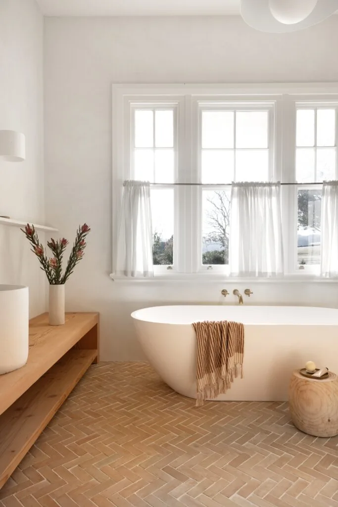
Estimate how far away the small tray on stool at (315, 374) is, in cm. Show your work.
Edge pixels: (299, 373), (328, 373)
Actual span across the view ≈ 18.7 cm
Apparent span = 328 - 299 = 29 px
Focal length ≈ 350 px
Distance = focal length × actual span / apparent span = 350 × 18.7 / 29 = 225.7 cm
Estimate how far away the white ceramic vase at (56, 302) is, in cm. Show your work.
Edge pixels: (56, 284), (56, 325)
Actual span across the view ≈ 33.7 cm
Apparent span = 325 - 284 = 41 px
Distance = focal length × actual span / apparent span = 350 × 33.7 / 41 = 287.7 cm
